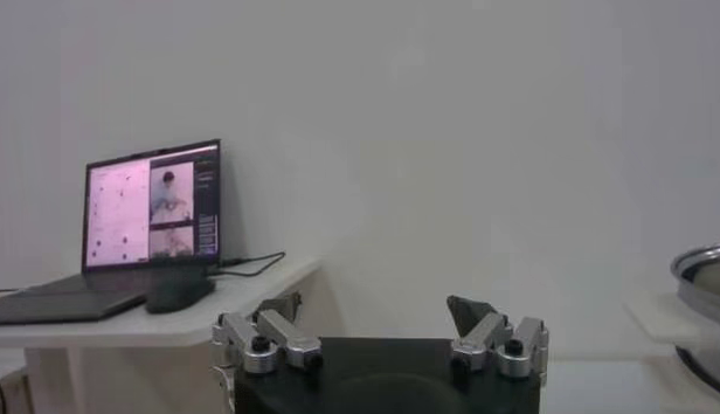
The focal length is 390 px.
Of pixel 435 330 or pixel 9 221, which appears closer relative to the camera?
pixel 435 330

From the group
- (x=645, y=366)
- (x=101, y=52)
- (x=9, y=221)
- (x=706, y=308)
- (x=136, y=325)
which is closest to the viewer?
(x=706, y=308)

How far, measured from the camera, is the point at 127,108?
83.3 centimetres

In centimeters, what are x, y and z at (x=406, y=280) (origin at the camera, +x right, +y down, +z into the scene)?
(8.4, 13.3, 70.0)

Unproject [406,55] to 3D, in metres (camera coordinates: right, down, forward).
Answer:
(0.081, -0.263, 0.668)

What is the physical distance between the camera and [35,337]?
47.8cm

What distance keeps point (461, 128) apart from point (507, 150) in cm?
8.6

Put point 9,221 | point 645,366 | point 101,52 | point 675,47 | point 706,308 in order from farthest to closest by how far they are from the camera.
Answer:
point 9,221
point 101,52
point 675,47
point 645,366
point 706,308

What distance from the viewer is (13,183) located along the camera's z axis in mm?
940

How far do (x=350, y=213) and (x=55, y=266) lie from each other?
0.76m

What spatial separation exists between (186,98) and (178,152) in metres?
0.11

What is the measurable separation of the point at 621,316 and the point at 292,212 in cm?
59.2

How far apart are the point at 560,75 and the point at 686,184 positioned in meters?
0.25

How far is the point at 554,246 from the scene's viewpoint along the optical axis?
0.63 m

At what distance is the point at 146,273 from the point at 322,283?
1.085ft

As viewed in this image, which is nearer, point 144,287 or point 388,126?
point 144,287

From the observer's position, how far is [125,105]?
83.4 cm

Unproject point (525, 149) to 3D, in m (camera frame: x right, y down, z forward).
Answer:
(0.272, -0.095, 0.629)

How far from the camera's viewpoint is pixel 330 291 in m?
0.74

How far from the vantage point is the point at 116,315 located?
1.674ft

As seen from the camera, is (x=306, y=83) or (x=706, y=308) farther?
(x=306, y=83)

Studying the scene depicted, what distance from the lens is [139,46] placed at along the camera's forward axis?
0.81m

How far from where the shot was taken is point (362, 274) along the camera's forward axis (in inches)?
28.37
